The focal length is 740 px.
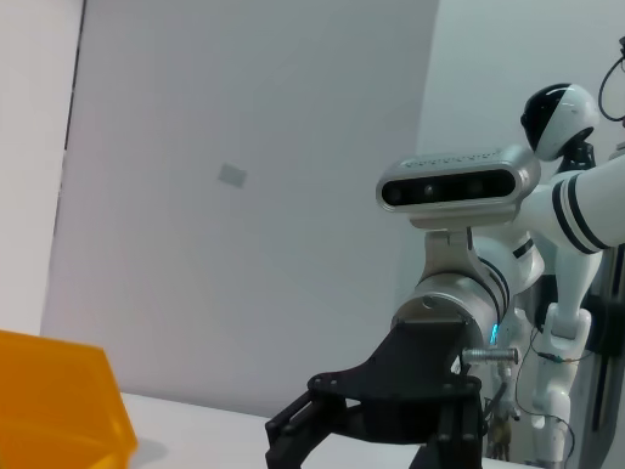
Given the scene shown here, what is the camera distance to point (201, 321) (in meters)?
0.836

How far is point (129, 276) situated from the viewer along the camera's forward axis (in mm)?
840

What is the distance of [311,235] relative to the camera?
2.741 ft

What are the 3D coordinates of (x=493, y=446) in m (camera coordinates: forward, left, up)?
(2.366, -0.566, -0.668)

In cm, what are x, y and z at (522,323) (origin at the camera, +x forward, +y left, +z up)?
(221.4, -61.6, -26.4)

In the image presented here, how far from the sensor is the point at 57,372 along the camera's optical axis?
1.623 ft

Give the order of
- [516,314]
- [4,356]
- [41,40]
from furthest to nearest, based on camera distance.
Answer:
[516,314], [41,40], [4,356]

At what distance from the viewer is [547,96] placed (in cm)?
205.1

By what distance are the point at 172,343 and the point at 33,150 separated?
0.259 m

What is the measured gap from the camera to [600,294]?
6.612 ft

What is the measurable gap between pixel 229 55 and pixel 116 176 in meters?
0.189

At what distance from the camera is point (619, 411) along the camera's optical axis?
1.932 metres

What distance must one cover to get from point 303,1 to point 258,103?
0.406 feet

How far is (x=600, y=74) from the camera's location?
253.5cm

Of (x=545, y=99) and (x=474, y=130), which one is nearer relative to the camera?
(x=545, y=99)

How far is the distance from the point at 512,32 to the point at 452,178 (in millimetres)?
2306

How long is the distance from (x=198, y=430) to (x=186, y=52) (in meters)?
0.416

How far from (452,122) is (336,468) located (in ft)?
6.689

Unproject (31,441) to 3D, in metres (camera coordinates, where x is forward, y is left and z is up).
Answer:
(0.492, 0.187, -0.138)

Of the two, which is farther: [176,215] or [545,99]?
[545,99]

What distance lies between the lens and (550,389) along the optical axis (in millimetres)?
1783

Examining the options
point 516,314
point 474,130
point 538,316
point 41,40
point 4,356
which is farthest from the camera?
point 474,130

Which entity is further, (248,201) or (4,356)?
(248,201)
